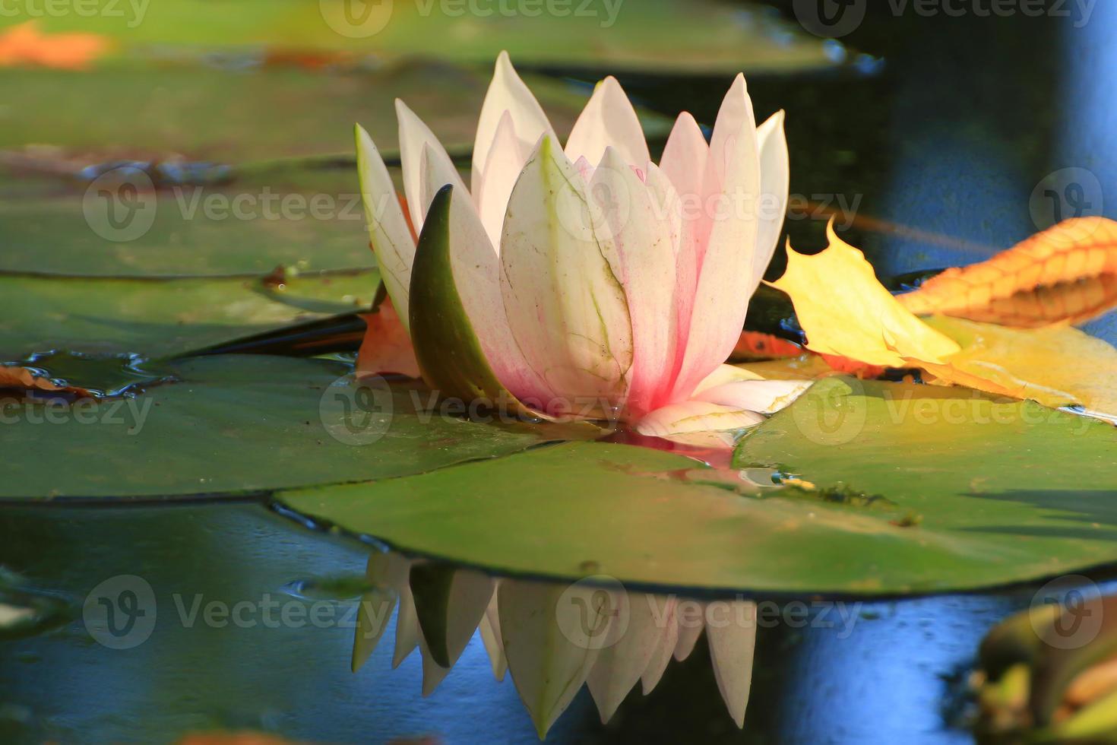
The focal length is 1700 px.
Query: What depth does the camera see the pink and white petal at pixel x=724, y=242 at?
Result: 18.2 in.
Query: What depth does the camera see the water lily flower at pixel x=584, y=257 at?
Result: 17.7 in.
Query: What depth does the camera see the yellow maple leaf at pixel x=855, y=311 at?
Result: 20.1 in.
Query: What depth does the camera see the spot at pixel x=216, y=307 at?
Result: 22.5 in.
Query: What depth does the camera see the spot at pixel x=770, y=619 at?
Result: 15.2 in.
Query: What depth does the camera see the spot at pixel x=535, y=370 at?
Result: 18.5 in.
